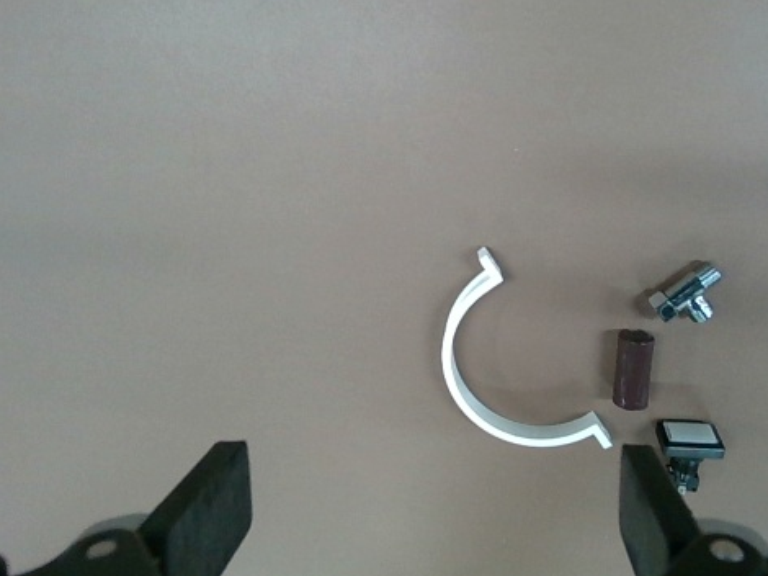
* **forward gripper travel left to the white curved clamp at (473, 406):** 36.4 centimetres
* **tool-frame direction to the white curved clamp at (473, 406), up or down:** down
